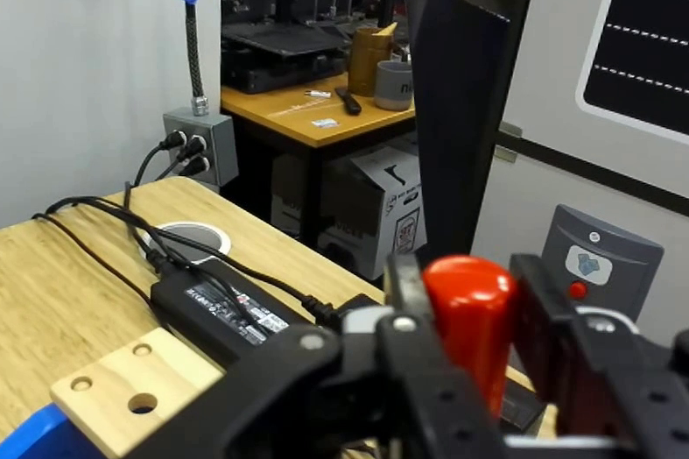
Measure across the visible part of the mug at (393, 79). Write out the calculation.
Actual size ≈ 10.2 cm
Edges: (393, 60), (393, 109)
Apparent size = 109 - 60 = 49 px
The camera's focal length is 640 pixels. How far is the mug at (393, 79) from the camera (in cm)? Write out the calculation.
Distance = focal length · actual size / apparent size = 640 · 10.2 / 49 = 133.2 cm
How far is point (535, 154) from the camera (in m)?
0.657
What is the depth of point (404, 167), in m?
2.057
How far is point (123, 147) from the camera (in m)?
1.204
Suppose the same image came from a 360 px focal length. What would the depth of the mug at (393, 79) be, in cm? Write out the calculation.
Distance = focal length · actual size / apparent size = 360 · 10.2 / 49 = 74.9 cm
